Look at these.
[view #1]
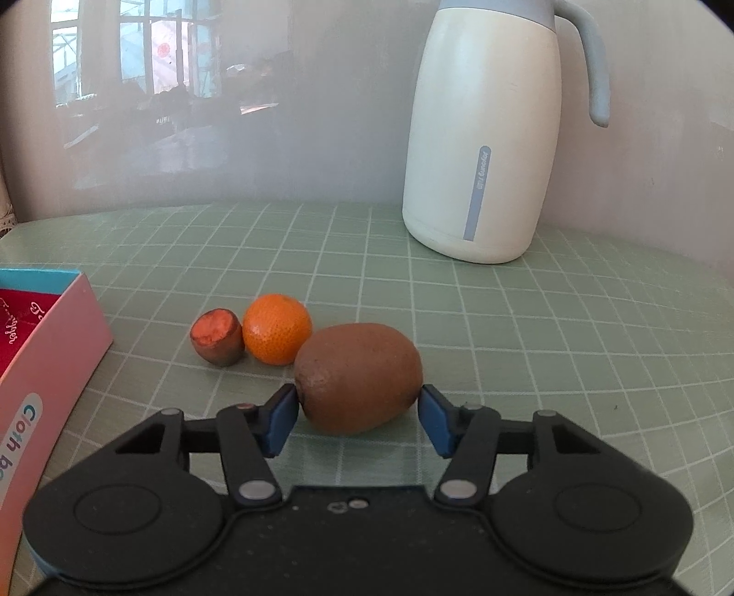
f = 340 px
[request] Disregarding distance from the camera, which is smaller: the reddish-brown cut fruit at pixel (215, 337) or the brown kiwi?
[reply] the reddish-brown cut fruit
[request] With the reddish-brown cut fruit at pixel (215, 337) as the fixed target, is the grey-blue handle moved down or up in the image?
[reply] down
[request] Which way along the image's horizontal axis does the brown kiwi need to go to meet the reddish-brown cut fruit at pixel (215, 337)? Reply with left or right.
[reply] left
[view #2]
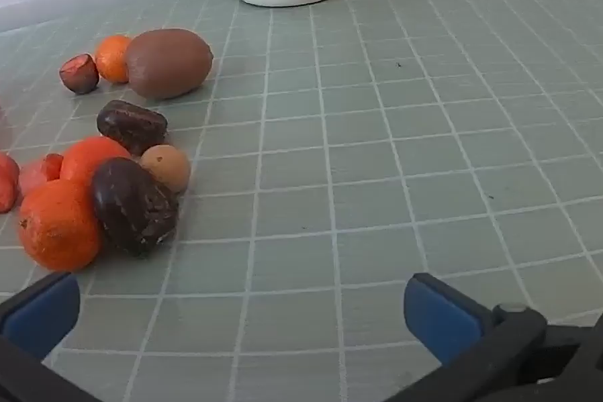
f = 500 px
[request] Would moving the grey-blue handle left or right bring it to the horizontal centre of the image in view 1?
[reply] left
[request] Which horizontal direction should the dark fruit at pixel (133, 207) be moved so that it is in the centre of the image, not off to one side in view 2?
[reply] right
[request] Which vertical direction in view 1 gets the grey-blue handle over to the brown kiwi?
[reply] down
